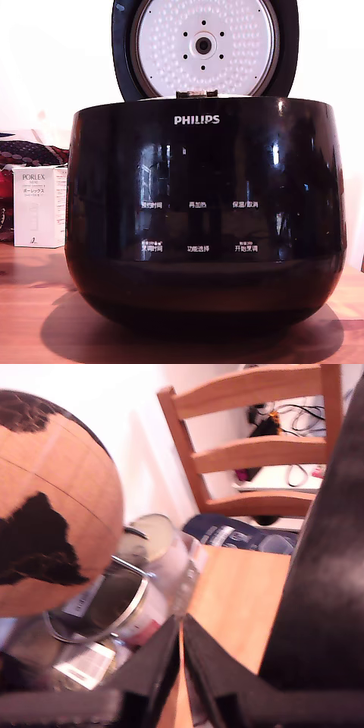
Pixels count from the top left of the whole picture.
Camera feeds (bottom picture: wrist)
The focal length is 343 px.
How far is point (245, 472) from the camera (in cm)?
131.0
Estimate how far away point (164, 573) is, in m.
0.567
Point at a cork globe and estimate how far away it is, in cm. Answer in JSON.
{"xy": [12, 504], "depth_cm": 30.9}
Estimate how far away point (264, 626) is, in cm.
54.7
